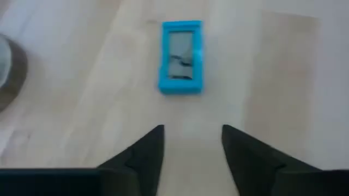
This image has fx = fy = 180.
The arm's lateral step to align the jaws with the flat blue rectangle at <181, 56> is 0.006 metres to the left.
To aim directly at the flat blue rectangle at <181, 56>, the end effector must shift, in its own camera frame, up.
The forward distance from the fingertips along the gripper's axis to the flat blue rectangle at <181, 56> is 0.042 metres.
